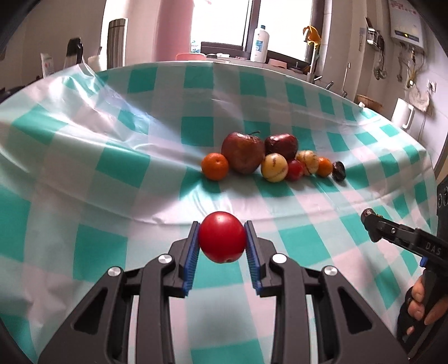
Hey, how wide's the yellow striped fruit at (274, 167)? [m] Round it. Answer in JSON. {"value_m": 0.04}
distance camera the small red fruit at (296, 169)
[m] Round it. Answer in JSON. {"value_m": 0.26}
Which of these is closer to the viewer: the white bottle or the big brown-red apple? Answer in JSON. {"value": "big brown-red apple"}
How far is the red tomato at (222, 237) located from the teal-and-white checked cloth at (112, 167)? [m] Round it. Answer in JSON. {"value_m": 0.13}
